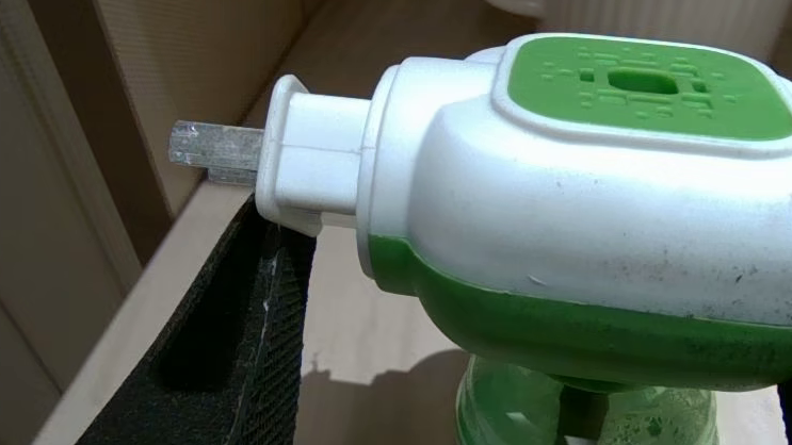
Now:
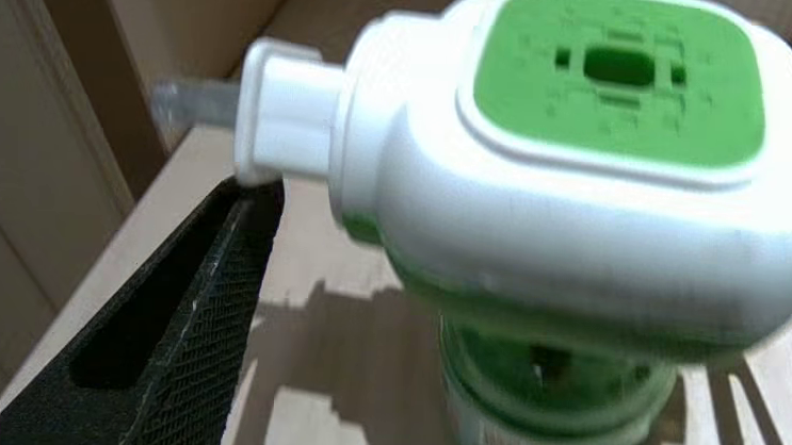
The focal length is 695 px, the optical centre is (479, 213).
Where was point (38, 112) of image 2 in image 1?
[30, 165]
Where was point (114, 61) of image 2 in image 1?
[124, 130]
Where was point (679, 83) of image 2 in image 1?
moved
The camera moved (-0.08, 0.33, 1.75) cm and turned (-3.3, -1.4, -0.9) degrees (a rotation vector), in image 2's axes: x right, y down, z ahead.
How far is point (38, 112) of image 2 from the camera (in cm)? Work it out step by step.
In image 1: (30, 165)
Lens distortion: small
With the camera's turn undone = (30, 165) rotated by (3.3, 1.4, 0.9) degrees = (52, 119)
Shift in x = 52 - 38 = 14 px
Pixels from centre = 52 - 479 = -427 px
Depth = (focal length * move right - pixels from centre * move ahead) / shift = (695 * (-0.08) - (-427) * 1.75) / 14 = (-55.6 - (-747.25)) / 14 = 691.65 / 14 = 49.4 cm
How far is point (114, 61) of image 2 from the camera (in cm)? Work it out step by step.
In image 1: (124, 130)
Lens distortion: small
With the camera's turn undone = (124, 130) rotated by (3.3, 1.4, 0.9) degrees = (144, 85)
Shift in x = 144 - 114 = 30 px
Pixels from centre = 144 - 479 = -335 px
Depth = (focal length * move right - pixels from centre * move ahead) / shift = (695 * (-0.08) - (-335) * 1.75) / 30 = (-55.6 - (-586.25)) / 30 = 530.65 / 30 = 17.7 cm
